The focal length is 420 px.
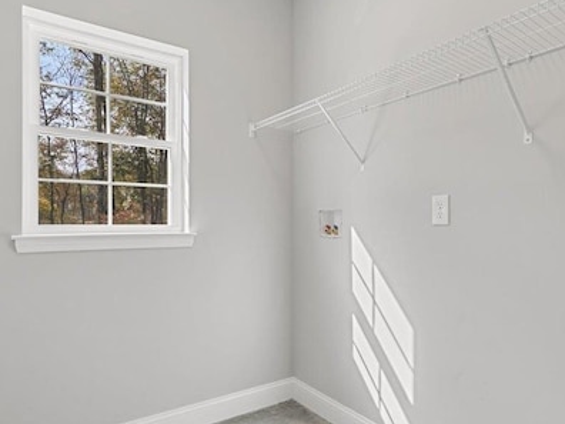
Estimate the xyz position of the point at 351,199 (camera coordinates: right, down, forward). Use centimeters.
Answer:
(37, -7, 221)

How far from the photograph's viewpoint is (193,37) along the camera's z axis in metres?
2.40

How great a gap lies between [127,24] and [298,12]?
3.44 feet

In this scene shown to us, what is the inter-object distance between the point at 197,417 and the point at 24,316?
1.02 meters

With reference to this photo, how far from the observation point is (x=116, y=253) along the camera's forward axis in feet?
7.05

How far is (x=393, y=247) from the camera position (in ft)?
6.34

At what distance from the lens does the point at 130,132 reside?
2295 mm

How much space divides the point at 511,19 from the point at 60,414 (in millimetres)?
2373

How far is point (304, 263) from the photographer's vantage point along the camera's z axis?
102 inches

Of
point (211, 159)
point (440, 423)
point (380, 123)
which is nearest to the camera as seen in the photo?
point (440, 423)

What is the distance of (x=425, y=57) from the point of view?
1.70 metres

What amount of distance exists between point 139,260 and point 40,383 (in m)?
0.67

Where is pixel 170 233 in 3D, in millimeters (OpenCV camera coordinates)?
(-580, 117, 2294)

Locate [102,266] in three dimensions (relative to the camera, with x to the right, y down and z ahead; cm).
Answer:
(-86, 26, 211)

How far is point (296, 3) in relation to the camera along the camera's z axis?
8.97ft

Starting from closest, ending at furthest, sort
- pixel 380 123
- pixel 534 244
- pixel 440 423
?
pixel 534 244, pixel 440 423, pixel 380 123

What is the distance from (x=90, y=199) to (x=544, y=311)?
6.66 feet

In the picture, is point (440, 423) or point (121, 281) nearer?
point (440, 423)

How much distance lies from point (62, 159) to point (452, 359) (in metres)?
1.97

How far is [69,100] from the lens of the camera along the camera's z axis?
214 centimetres

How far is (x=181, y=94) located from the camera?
2393mm

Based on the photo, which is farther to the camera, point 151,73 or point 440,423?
point 151,73
